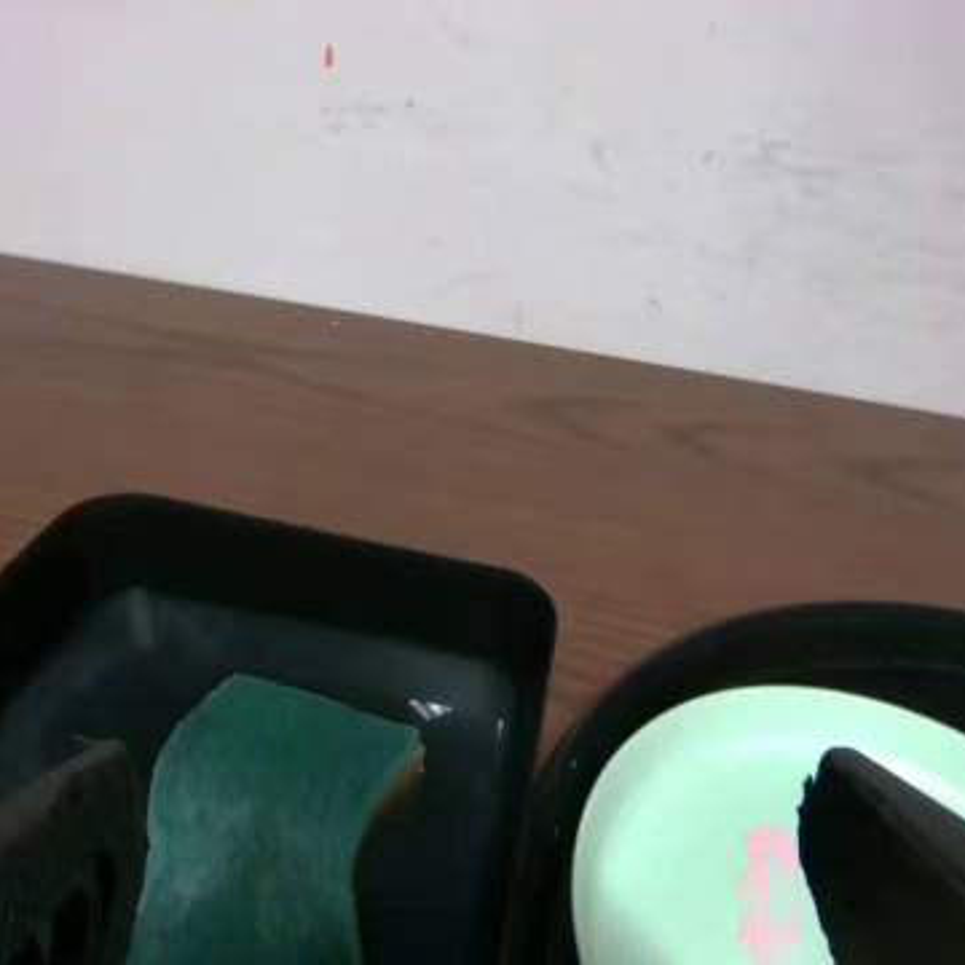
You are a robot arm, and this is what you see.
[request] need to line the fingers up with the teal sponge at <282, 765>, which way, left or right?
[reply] Left.
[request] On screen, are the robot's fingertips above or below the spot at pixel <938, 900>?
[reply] Above.
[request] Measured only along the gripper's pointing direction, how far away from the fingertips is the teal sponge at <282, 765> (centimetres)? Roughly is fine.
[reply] 12 centimetres.
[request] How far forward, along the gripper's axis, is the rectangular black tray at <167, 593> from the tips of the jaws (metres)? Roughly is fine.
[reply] 0.22 metres.
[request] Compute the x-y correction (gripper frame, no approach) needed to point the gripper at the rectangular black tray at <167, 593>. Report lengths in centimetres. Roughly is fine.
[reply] 12 centimetres left / 12 centimetres down.
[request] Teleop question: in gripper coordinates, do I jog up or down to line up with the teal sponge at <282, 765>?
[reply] Down.
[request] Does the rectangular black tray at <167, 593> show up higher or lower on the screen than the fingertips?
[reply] Higher.
